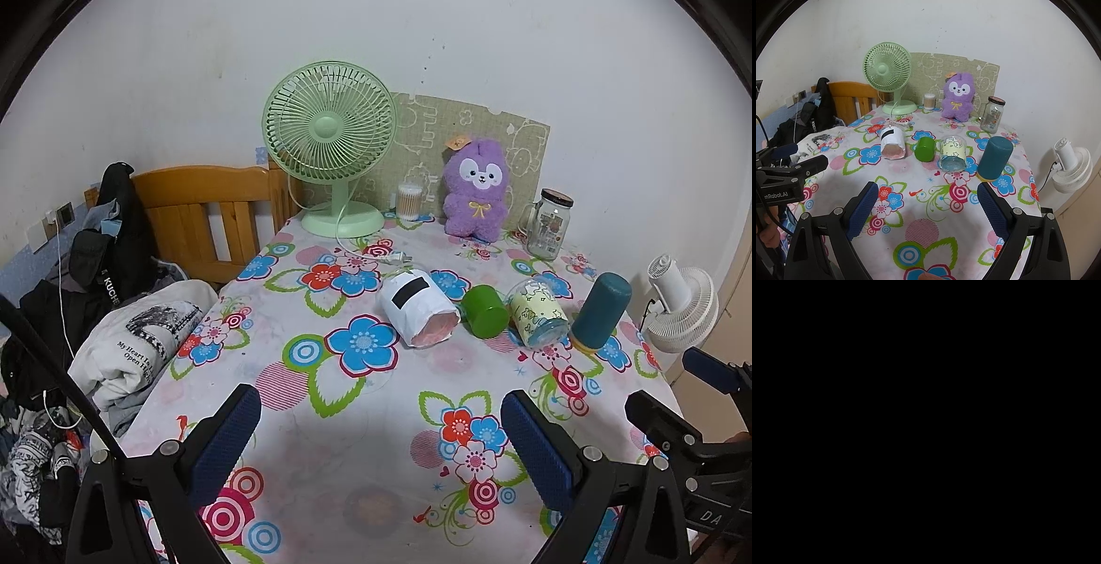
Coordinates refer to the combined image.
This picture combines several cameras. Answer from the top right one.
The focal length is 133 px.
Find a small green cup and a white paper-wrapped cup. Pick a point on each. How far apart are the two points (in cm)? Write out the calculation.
Small green cup: at (924, 149), depth ~ 32.2 cm
White paper-wrapped cup: at (893, 143), depth ~ 30.2 cm
Difference in the image plane ~ 7.4 cm
Depth difference = 32.2 - 30.2 = 2.0 cm
Total distance = sqrt(difference in the image plane**2 + depth difference**2) = sqrt(7.4**2 + 2.0**2) = 7.7 cm
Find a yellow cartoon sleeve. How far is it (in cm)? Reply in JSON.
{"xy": [952, 154], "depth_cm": 28.8}
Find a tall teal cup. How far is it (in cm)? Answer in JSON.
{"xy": [995, 158], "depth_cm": 25.9}
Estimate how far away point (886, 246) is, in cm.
17.1
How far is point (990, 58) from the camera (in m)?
0.447
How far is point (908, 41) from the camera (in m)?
0.505
